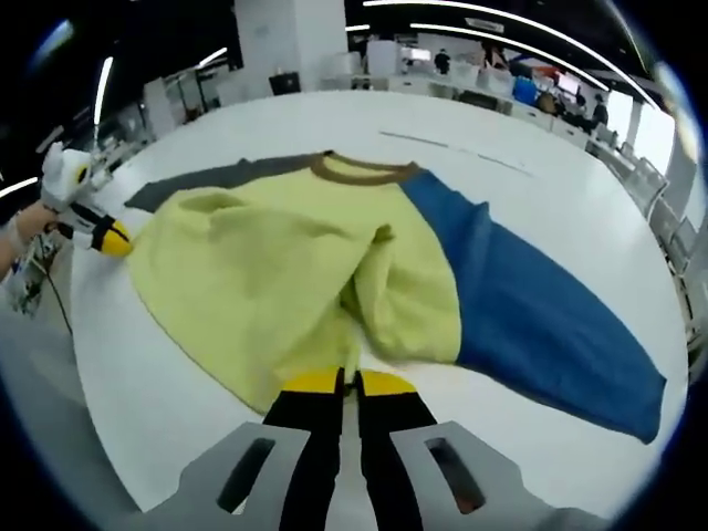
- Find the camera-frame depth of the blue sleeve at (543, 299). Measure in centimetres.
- 13.3 cm
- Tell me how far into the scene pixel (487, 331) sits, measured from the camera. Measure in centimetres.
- 12.3 cm
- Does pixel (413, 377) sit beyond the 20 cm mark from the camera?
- no
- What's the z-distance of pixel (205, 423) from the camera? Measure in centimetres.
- 9.7 cm
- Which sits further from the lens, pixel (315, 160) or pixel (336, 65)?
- pixel (336, 65)
